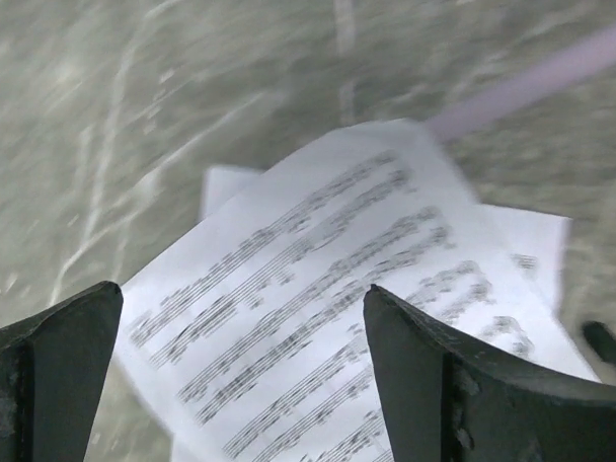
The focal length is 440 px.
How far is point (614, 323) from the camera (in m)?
0.255
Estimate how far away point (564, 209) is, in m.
0.252
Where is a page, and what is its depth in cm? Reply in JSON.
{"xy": [243, 358], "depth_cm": 24.9}
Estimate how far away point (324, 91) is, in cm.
24.6
